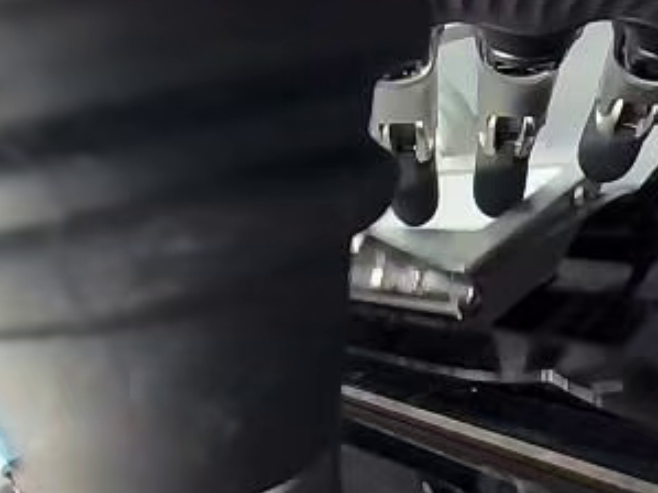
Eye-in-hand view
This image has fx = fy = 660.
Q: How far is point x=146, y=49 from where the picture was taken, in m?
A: 0.041 metres.
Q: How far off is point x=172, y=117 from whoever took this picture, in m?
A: 0.043 metres.
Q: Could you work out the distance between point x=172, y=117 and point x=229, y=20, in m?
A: 0.007 metres.
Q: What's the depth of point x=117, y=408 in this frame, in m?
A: 0.056 metres.
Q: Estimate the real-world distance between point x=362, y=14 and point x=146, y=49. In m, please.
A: 0.015 metres.
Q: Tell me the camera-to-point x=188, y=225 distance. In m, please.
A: 0.047 metres.
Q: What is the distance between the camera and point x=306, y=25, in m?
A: 0.045 metres.
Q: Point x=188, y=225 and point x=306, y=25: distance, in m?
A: 0.015 metres.
